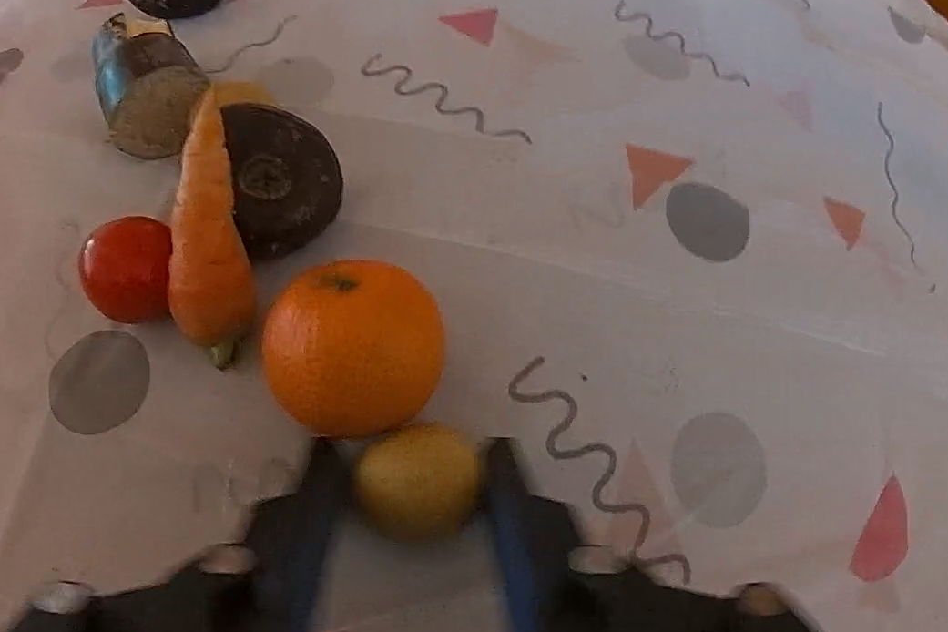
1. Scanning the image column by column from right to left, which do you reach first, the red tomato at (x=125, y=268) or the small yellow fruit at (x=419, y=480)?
The small yellow fruit
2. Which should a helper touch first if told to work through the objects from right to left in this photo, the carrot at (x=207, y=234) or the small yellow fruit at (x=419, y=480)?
The small yellow fruit
